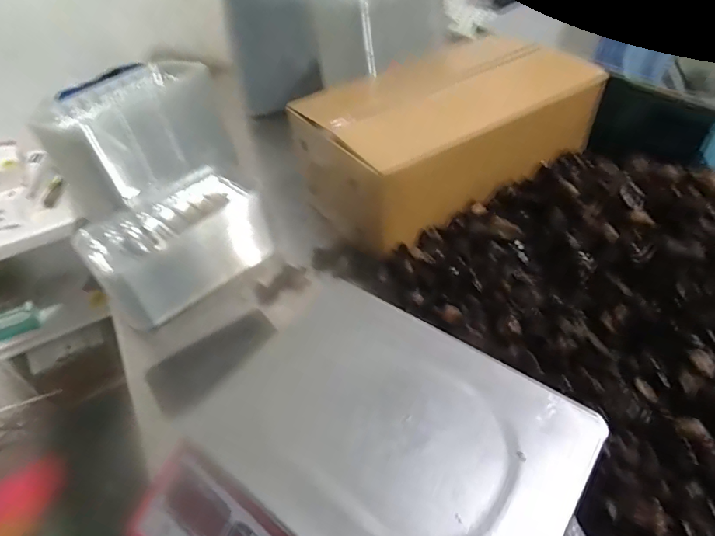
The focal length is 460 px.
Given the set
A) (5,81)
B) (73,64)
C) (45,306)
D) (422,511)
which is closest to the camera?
(422,511)

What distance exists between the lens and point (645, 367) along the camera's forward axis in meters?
0.442

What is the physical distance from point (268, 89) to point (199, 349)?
0.719 meters

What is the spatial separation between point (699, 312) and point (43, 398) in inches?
59.92

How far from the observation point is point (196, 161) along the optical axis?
2.280ft

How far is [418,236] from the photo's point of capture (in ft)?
2.122

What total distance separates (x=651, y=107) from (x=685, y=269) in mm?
393

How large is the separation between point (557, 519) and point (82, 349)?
133.6 centimetres

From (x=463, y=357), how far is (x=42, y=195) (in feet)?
3.432

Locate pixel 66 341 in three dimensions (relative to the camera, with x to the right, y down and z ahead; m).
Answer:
(-0.800, 0.202, 1.261)

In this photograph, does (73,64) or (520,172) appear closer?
(520,172)

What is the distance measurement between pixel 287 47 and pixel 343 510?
942 millimetres

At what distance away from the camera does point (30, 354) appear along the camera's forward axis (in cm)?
123.6

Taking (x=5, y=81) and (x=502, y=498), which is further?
(x=5, y=81)

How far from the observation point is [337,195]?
69.6cm

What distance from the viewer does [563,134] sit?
72.1 centimetres

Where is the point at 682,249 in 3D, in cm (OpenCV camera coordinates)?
(32.5, -1.8, 45.8)

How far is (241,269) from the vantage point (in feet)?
2.229

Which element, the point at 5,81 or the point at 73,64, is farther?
the point at 73,64

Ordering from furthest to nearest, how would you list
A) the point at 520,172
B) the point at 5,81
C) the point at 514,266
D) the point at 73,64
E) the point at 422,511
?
the point at 73,64, the point at 5,81, the point at 520,172, the point at 514,266, the point at 422,511

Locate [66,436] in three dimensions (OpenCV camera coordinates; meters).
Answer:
(-0.848, 0.490, 1.336)

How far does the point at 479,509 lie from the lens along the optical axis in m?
0.336

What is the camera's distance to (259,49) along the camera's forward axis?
1025 millimetres
